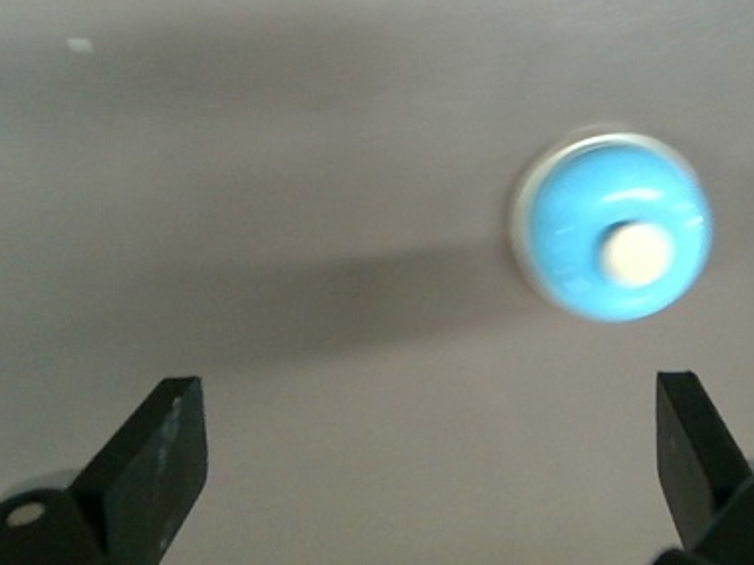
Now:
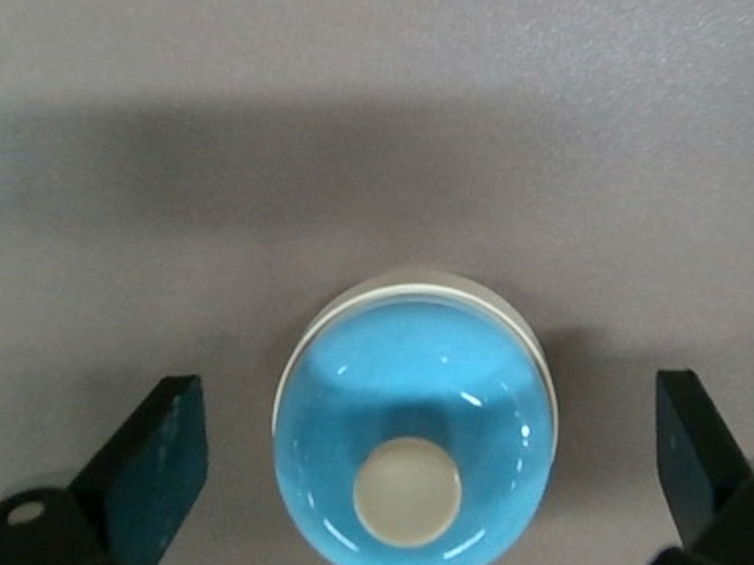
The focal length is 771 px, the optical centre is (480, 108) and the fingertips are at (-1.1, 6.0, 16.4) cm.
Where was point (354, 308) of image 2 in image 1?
[563, 156]
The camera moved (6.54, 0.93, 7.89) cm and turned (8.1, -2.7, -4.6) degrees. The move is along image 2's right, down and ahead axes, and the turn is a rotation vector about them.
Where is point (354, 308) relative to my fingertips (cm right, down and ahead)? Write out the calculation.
In image 1: (563, 156)
Lens distortion: small
Corrected for the turn = (563, 156) rotated by (-8.1, 2.7, 4.6) degrees = (593, 276)
Disparity in x = 593 - 354 = 239 px
Pixels from centre = 593 - 480 = 113 px
Depth = (focal length * move right - pixels from centre * move ahead) / disparity = (771 * 6.54 - 113 * 7.89) / 239 = (5042.34 - 891.57) / 239 = 4150.77 / 239 = 17.4 cm
Right of the camera = (x - centre x) * depth / focal length = (354 - 480) * 17.4 / 771 = -2.8 cm
Down from the camera = (y - centre y) * depth / focal length = (308 - 108) * 17.4 / 771 = 4.5 cm
Offset = (right, down, depth) - fingertips = (-2.8, 4.5, 17.4) - (-1.1, 6.0, 16.4) = (-1.7, -1.5, 1.0) cm
Between the fingers? maybe
